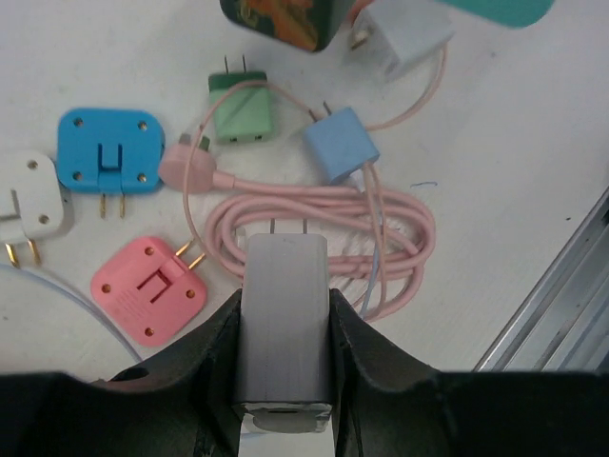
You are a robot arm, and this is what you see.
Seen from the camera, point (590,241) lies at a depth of 0.332 m.
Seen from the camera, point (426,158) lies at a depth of 0.305 m.
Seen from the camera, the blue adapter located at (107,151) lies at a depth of 0.244 m.
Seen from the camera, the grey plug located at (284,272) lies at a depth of 0.121 m.
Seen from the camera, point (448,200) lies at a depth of 0.307 m.
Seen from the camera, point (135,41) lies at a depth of 0.265 m.
